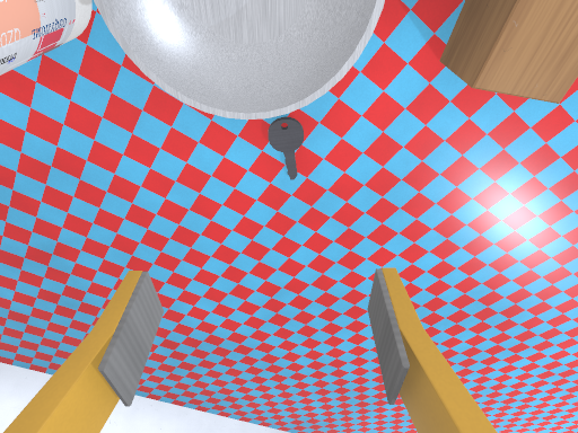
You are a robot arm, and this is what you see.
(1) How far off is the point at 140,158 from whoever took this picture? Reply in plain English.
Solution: Somewhere near 7.6in.
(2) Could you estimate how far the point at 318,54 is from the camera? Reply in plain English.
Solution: The depth is 5.7in.
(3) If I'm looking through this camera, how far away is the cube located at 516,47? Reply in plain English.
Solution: Roughly 4.8in from the viewpoint.
